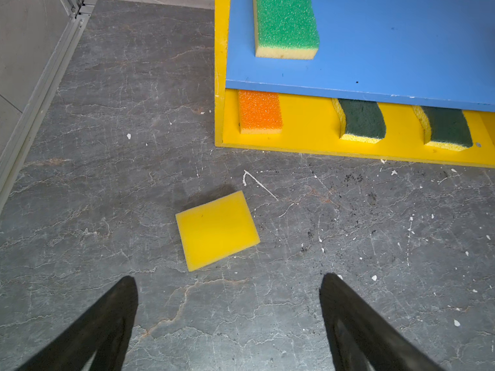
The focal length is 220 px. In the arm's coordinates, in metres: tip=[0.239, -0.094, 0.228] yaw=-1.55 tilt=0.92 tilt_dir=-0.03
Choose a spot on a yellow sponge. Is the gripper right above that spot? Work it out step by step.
Yellow sponge: pixel (217, 229)
Where the gripper would land: (217, 284)
Offset right in the image ≈ -0.002 m
Offset up in the image ≈ 0.062 m
Image right, in the arm's axes = (cos(yaw), sin(yaw)) = (cos(-1.55), sin(-1.55)) = (0.021, -1.000)
Image up, in the arm's axes = (-sin(yaw), cos(yaw)) = (1.000, 0.021)
Move = offset right × image right + offset up × image up = -0.002 × (0.021, -1.000) + 0.062 × (1.000, 0.021) = (0.062, 0.003) m
Goal = tip + move = (0.239, -0.094) + (0.062, 0.003) = (0.301, -0.091) m
Distance to move = √(0.062² + 0.003²) = 0.062 m
Lined up (within 0.02 m)? 0.062 ≥ 0.02, so no
